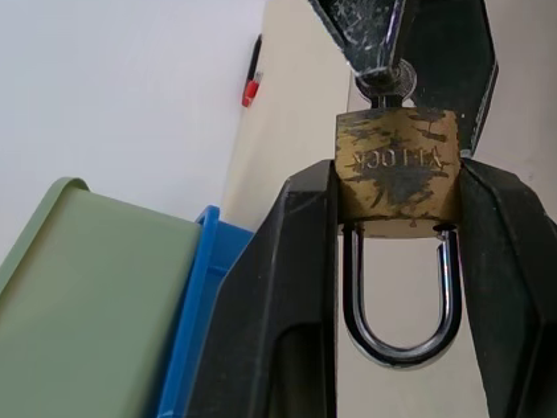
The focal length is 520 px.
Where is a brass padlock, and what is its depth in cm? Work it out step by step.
Position in the image: (398, 166)
Edge pixels: (338, 172), (458, 172)
Size in pixels = 458 - 338 = 120 px
Real size ≈ 2.1 cm
Depth = focal length · real size / size in pixels = 520 · 2.1 / 120 = 9.1 cm
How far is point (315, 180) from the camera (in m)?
0.088
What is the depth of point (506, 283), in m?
0.067
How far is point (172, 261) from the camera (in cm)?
46.0
